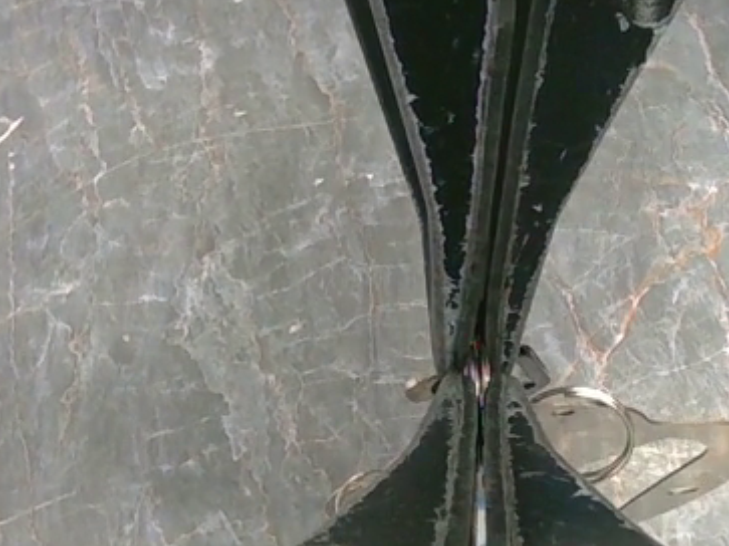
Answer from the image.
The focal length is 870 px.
Depth reading at the point at x=53, y=269 (inches)? Round it.
16 in from the camera.
Find the distance between the point at x=466, y=538 and the camera. [inches] Round it.
It's 3 in away.
What's the z-distance of the point at x=141, y=350 from the camera (inches)? Round it.
Maybe 15 in.
Compute the norm of the vector from the point at x=515, y=103 to the point at x=141, y=350. [inches] Round it.
12 in or so.
So how far is the point at x=466, y=538 from the point at x=53, y=269 (inches)? Round it.
14 in
